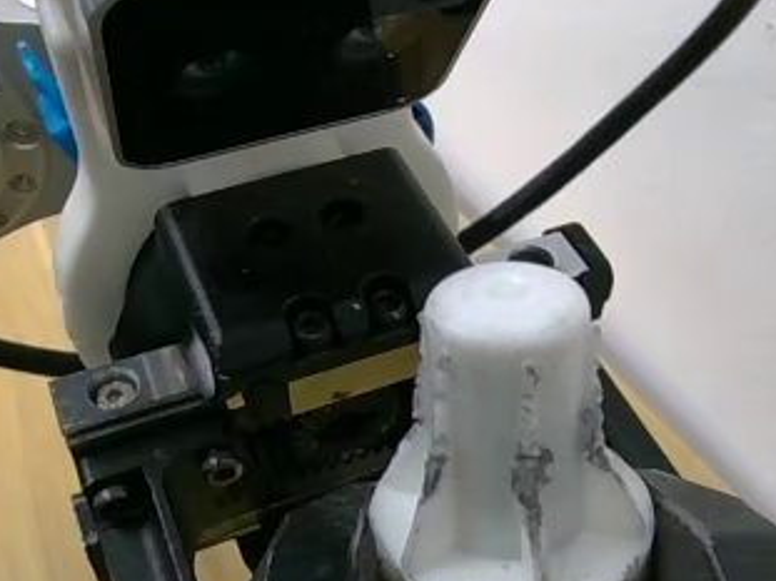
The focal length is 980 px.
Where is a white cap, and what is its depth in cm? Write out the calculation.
Location: (512, 532)
Opposite edges: (370, 509), (649, 509)
Apparent size = 649 - 370 = 279 px
Real size: about 2.5 cm
Distance from the camera = focal length * real size / apparent size = 980 * 2.5 / 279 = 8.8 cm
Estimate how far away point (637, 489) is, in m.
0.089
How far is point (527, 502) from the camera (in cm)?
8.3
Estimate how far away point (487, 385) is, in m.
0.080
